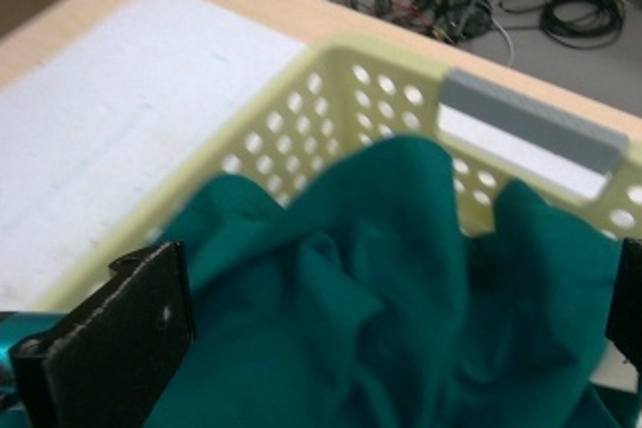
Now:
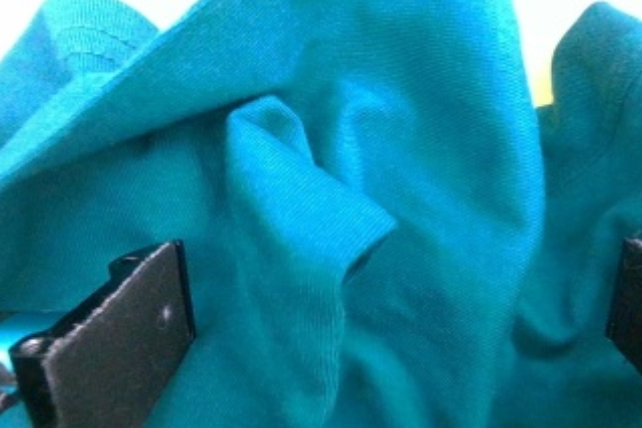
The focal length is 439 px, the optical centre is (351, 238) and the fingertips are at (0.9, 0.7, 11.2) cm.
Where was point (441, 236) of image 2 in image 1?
[410, 313]
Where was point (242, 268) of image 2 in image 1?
[303, 325]
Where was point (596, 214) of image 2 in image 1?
[511, 302]
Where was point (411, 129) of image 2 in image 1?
[397, 251]
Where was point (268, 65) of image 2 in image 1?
[321, 214]
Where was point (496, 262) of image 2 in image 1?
[439, 330]
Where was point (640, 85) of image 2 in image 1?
[527, 233]
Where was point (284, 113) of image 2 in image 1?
[328, 241]
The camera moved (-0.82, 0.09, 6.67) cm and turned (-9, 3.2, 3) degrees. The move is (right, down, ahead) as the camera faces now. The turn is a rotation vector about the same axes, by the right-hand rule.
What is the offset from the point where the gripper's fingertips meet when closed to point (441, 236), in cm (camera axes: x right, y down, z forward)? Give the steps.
Match in image 1: (410, 313)
Lens distortion: small
Corrected for the turn = (410, 313) rotated by (9, -3.2, -3) degrees = (387, 241)
Shift in x = 387 − 441 = -54 px
Pixels from centre = 387 − 351 = 36 px
Depth = (focal length × move right − pixels from centre × move ahead) / shift = (439 × (-0.82) − 36 × 6.67) / (-54) = (-359.98 − 240.12) / (-54) = -600.1 / (-54) = 11.1 cm
Right of the camera = (x − centre x) × depth / focal length = (441 − 351) × 11.1 / 439 = 2.3 cm
Down from the camera = (y − centre y) × depth / focal length = (236 − 238) × 11.1 / 439 = -0.1 cm
Offset = (right, down, depth) − fingertips = (2.3, -0.1, 11.1) − (0.9, 0.7, 11.2) = (1.4, -0.8, -0.1) cm
If I closed now, would that point be between the fingertips? yes
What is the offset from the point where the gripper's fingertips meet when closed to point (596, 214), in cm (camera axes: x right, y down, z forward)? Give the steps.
Match in image 1: (511, 302)
Lens distortion: small
Corrected for the turn = (511, 302) rotated by (9, -3.2, -3) degrees = (484, 224)
Shift in x = 484 − 596 = -112 px
Pixels from centre = 484 − 351 = 133 px
Depth = (focal length × move right − pixels from centre × move ahead) / shift = (439 × (-0.82) − 133 × 6.67) / (-112) = (-359.98 − 887.11) / (-112) = -1247.09 / (-112) = 11.1 cm
Right of the camera = (x − centre x) × depth / focal length = (596 − 351) × 11.1 / 439 = 6.2 cm
Down from the camera = (y − centre y) × depth / focal length = (214 − 238) × 11.1 / 439 = -0.6 cm
Offset = (right, down, depth) − fingertips = (6.2, -0.6, 11.1) − (0.9, 0.7, 11.2) = (5.3, -1.3, -0.1) cm
If I closed now, would that point be between the fingertips? no
